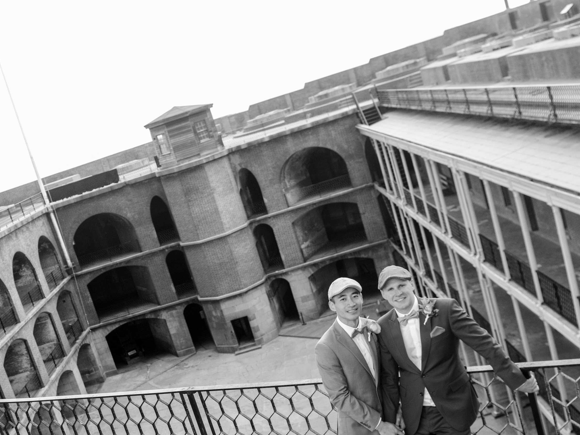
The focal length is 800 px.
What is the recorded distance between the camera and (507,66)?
22.9 m

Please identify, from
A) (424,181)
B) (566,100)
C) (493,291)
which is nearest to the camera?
(566,100)

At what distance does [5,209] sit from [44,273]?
9.94 ft

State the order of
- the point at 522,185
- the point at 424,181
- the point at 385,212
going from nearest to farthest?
the point at 522,185 < the point at 424,181 < the point at 385,212

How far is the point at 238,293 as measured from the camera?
28555 millimetres

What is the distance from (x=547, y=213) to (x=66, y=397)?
48.9ft

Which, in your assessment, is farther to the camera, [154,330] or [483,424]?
[154,330]

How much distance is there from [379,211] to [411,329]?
26.6 meters

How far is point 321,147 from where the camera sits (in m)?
29.9

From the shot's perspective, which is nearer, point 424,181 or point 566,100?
point 566,100

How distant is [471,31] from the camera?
41606 mm

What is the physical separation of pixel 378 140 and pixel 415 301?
20216 mm

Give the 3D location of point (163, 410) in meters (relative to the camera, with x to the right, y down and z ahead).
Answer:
(-3.43, 5.27, 21.24)

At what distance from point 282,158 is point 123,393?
25675 millimetres

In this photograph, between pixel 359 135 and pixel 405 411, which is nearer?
pixel 405 411

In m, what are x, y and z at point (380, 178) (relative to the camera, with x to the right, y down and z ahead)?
(3.22, -1.37, 29.83)

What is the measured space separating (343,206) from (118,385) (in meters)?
11.5

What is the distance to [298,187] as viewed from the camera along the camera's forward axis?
31.1 meters

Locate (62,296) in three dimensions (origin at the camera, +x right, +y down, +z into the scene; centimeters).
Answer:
(-834, 288, 2848)

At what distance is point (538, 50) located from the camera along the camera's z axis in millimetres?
20405

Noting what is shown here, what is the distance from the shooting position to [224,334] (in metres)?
28.9

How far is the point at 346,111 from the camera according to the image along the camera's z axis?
2920 centimetres

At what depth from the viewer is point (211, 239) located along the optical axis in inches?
1115
